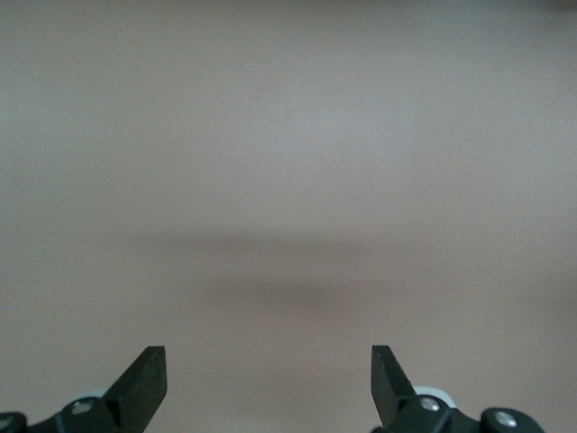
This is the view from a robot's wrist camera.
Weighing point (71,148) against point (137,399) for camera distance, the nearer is point (137,399).
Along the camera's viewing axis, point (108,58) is 21 inches out.
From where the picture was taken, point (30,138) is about 21 inches away.
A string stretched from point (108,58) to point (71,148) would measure 6 inches.
